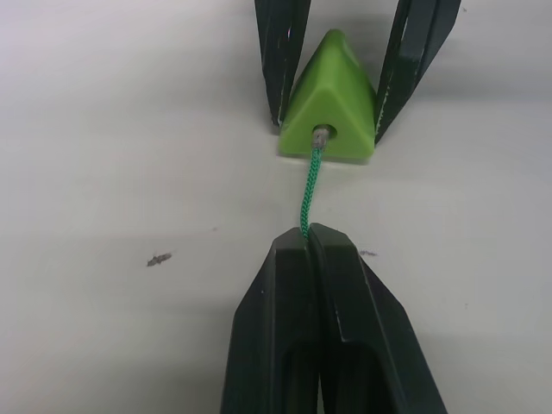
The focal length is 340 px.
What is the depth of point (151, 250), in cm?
10.5
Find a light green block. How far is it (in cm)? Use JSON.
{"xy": [334, 95], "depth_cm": 9.8}
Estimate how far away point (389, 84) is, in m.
0.102
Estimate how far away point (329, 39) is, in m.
0.109
